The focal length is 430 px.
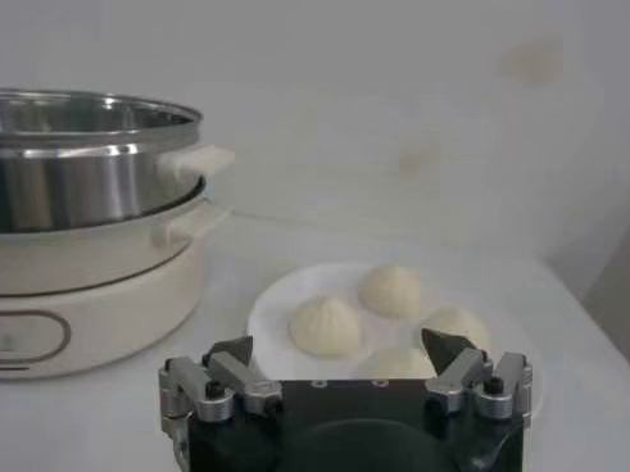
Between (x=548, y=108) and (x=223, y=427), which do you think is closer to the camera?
(x=223, y=427)

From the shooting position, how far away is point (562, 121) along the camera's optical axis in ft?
2.219

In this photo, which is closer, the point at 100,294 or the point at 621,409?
the point at 100,294

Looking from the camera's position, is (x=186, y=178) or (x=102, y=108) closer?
(x=186, y=178)

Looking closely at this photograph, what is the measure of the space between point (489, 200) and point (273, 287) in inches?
16.83

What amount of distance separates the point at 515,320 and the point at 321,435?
19.32 inches

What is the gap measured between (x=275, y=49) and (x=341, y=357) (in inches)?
19.89

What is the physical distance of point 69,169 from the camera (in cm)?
31.7

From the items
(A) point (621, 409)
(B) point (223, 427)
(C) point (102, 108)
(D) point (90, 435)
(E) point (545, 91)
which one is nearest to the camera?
(B) point (223, 427)

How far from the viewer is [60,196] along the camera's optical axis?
1.052ft

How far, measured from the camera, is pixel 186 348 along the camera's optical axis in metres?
0.444

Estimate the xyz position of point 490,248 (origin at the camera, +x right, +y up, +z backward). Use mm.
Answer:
(315, -22, -755)

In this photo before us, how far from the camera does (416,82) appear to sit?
0.685 m

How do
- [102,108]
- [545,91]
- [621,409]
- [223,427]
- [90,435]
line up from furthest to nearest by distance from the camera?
[545,91], [102,108], [621,409], [90,435], [223,427]

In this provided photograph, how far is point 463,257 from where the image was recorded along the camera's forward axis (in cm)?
72.2

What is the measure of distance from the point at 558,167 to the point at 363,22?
398 mm

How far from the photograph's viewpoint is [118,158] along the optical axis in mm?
338

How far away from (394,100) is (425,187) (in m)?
0.157

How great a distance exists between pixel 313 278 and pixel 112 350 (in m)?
0.258

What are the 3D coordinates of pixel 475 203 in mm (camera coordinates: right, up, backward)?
(280, 57, -737)

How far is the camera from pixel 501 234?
749 millimetres

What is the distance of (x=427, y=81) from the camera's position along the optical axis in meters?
0.682

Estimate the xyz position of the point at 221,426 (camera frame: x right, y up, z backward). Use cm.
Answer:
(-3.1, -6.3, -13.9)
